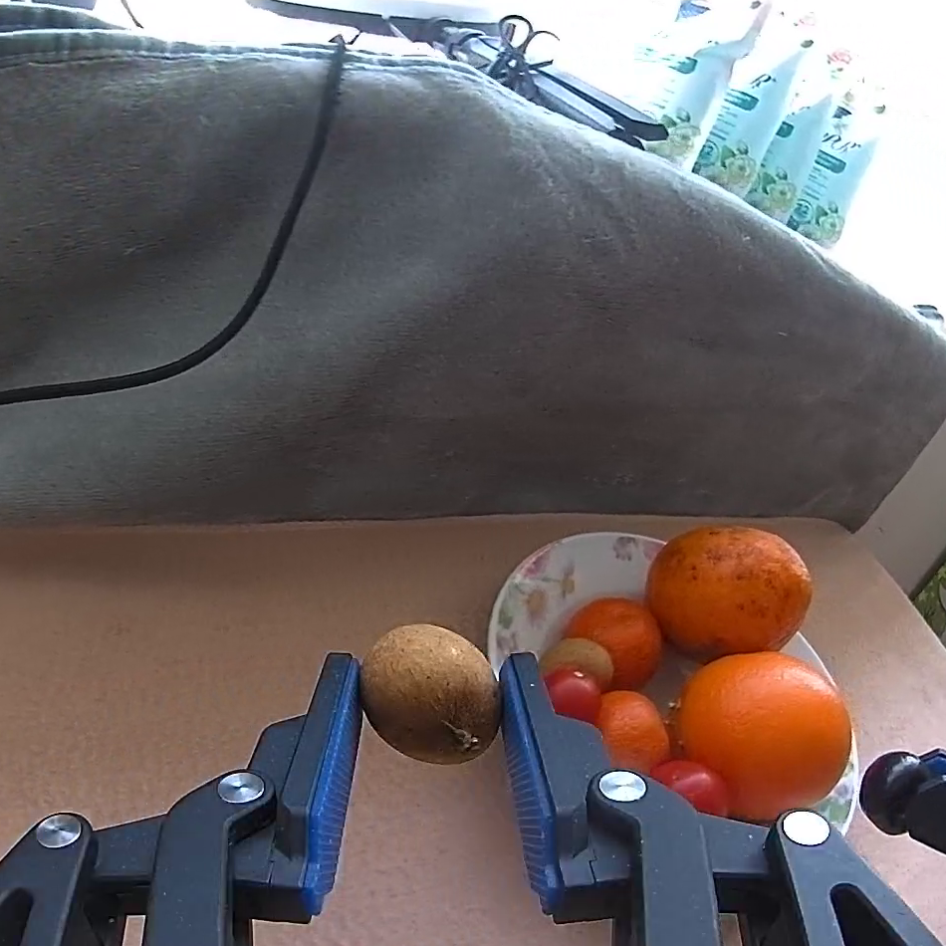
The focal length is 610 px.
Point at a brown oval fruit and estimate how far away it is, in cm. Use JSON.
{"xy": [429, 691], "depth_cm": 10.7}
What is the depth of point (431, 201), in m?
0.180
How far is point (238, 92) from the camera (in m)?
0.145
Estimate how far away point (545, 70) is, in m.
0.257
